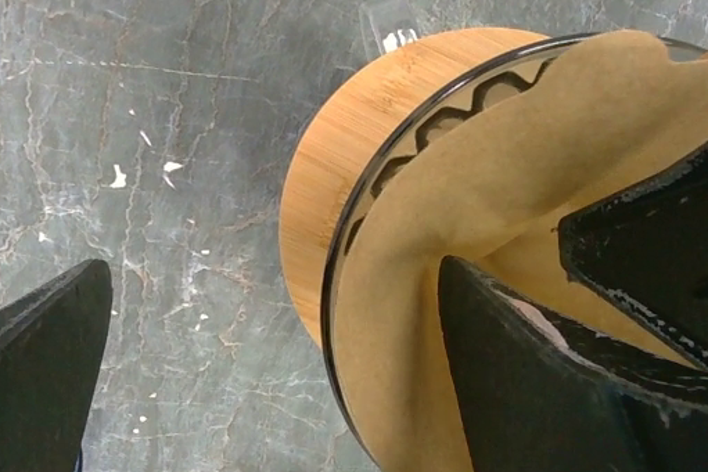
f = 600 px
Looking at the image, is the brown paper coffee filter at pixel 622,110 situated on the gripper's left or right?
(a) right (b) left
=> a
